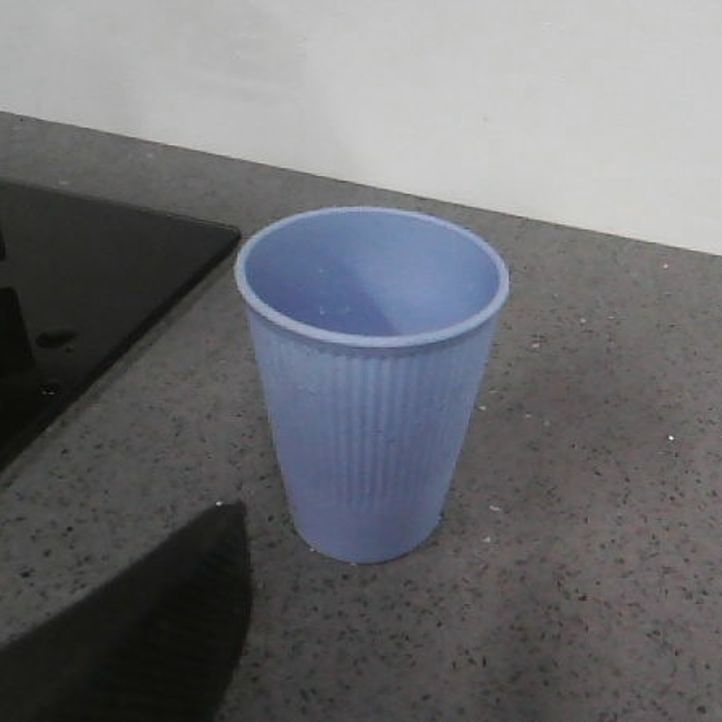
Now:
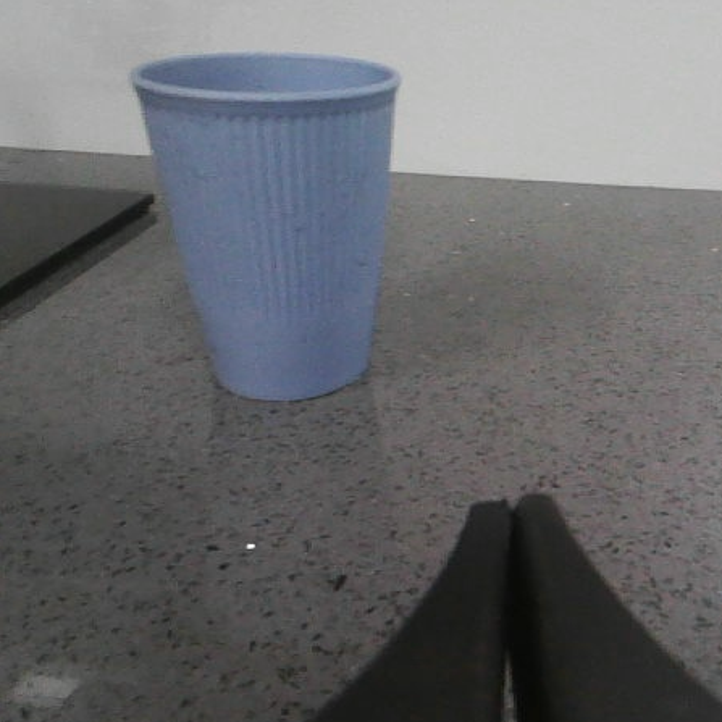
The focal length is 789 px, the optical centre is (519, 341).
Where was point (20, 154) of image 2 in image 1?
[110, 142]
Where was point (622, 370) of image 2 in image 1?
[693, 555]
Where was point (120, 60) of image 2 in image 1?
[215, 60]
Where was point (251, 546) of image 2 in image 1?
out of view
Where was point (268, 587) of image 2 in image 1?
out of view
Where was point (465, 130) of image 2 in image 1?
[559, 177]
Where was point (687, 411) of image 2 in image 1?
out of view
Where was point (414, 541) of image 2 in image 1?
out of view
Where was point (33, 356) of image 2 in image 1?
[119, 463]
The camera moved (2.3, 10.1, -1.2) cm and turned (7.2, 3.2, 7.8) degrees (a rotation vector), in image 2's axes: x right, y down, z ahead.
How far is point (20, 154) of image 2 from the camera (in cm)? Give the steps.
Match in image 1: (110, 142)
Lens distortion: small
Corrected for the turn = (110, 142) rotated by (-7.2, -3.2, -7.8) degrees = (44, 300)
Disparity in y = 300 − 154 = 146 px
Pixels from centre = 300 − 341 = -41 px
Depth = (focal length × move down − pixels from centre × move ahead) ÷ disparity = (789 × 10.1 − (-41) × (-1.2)) ÷ 146 = (7968.9 − 49.2) ÷ 146 = 7919.7 ÷ 146 = 54.2 cm
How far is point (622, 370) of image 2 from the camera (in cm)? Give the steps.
Match in image 1: (693, 555)
Lens distortion: small
Corrected for the turn = (693, 555) rotated by (-7.2, -3.2, -7.8) degrees = (689, 638)
Disparity in y = 638 − 370 = 268 px
Pixels from centre = 638 − 341 = 297 px
Depth = (focal length × move down − pixels from centre × move ahead) ÷ disparity = (789 × 10.1 − 297 × (-1.2)) ÷ 268 = (7968.9 − (-356.4)) ÷ 268 = 8325.3 ÷ 268 = 31.1 cm
